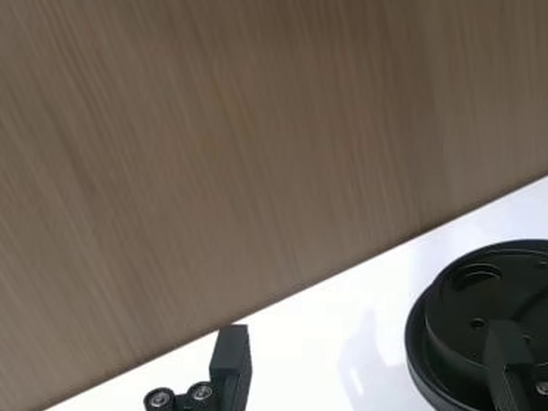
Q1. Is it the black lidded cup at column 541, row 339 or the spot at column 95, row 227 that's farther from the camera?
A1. The spot at column 95, row 227.

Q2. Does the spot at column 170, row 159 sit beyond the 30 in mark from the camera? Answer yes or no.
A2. No.

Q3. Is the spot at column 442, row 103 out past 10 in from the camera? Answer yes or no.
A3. Yes.

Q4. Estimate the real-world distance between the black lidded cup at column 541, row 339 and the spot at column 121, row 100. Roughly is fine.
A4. 10 in.

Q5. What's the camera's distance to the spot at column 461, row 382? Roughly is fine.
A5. 7 in.

